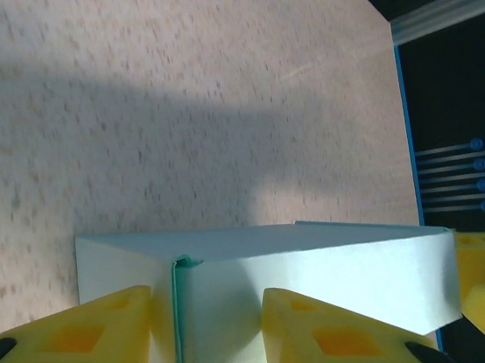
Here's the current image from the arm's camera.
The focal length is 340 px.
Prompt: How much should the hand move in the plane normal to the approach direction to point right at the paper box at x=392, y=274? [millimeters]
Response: The gripper should go 73 mm right and 22 mm down.

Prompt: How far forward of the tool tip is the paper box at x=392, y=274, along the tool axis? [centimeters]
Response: 4 cm more.

